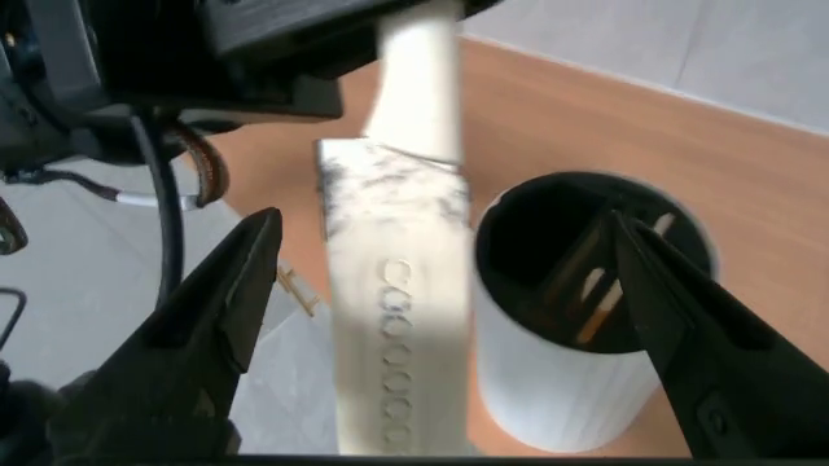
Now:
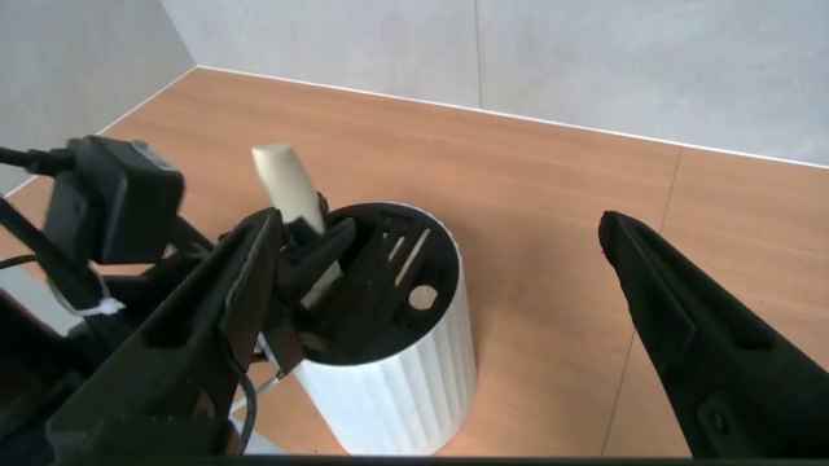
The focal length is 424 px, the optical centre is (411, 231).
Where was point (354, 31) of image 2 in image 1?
out of view
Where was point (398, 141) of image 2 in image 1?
[567, 111]
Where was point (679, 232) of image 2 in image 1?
out of view
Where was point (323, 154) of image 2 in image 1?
[483, 112]
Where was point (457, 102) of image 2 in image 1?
[642, 79]
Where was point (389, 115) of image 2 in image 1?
[559, 82]
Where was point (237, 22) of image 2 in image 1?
out of view
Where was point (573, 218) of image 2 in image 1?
[780, 230]
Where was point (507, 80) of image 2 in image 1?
[717, 60]
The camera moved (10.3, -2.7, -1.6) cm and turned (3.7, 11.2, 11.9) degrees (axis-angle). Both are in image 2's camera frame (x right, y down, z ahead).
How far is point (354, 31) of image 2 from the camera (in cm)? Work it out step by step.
Match in image 1: out of view, so can't triangulate
Estimated depth ≈ 81.1 cm
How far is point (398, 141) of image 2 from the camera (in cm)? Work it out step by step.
Match in image 1: (567, 111)
Lens distortion: small
With the camera's turn undone = (567, 111) rotated by (-3.7, -11.2, -11.9) degrees = (454, 125)
Shift in x = 454 − 398 = 56 px
Pixels from centre = 454 − 411 = 43 px
Depth = (focal length × move right − pixels from centre × move ahead) / shift = (424 × 10.3 − 43 × (-1.6)) / 56 = (4367.2 − (-68.8)) / 56 = 4436 / 56 = 79.2 cm
